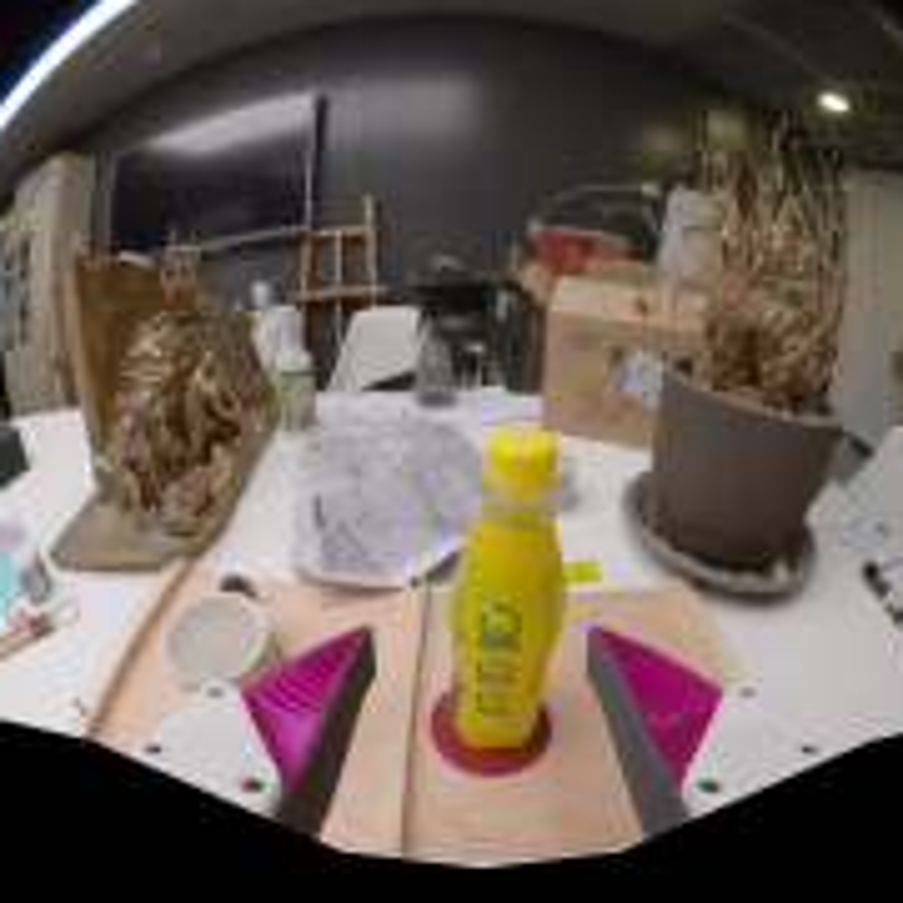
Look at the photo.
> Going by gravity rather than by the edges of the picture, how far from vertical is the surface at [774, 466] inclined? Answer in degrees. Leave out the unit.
3
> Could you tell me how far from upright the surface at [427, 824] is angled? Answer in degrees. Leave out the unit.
89
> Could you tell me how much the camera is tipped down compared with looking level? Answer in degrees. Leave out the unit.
26
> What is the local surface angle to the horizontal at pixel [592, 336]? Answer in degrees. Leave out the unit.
88
